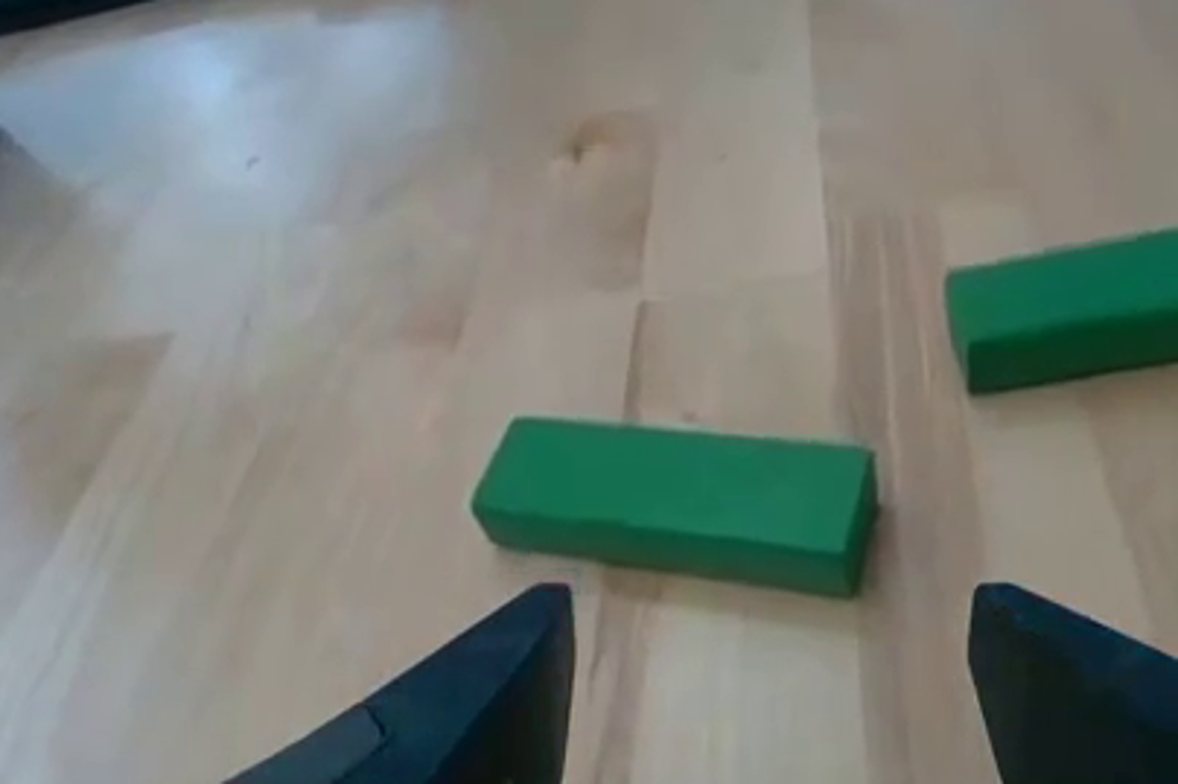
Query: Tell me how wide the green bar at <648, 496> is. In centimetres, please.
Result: Around 2.6 cm across.
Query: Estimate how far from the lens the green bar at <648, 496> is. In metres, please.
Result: The green bar at <648, 496> sits about 0.175 m away.
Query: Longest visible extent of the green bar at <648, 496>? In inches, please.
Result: Around 3.0 in long.
